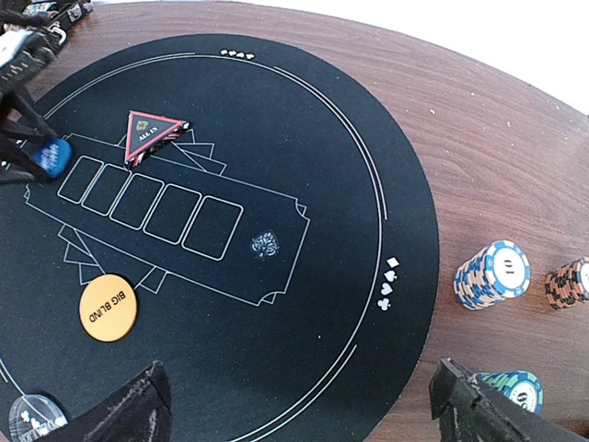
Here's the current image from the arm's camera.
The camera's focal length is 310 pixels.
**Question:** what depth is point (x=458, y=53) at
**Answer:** Roughly 36.9 centimeters from the viewpoint.

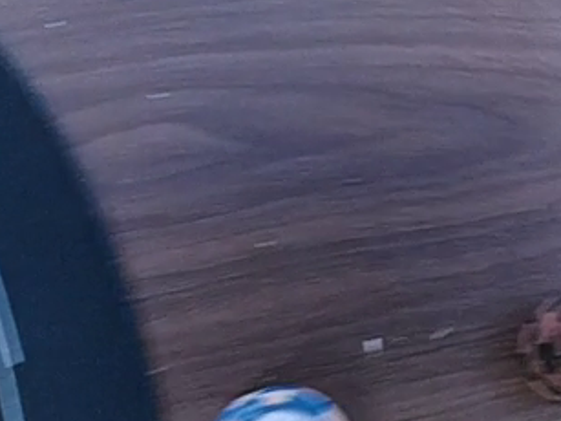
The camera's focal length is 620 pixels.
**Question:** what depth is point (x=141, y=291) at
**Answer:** Roughly 20.6 centimeters from the viewpoint.

